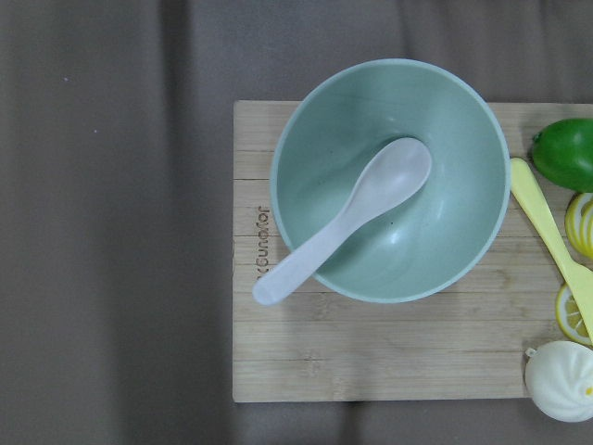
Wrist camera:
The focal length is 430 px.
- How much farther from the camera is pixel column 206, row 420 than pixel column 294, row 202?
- 8.8 cm farther.
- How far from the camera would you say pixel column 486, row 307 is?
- Its depth is about 34.5 cm.
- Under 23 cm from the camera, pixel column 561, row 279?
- No.
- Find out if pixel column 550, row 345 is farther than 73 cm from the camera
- No.
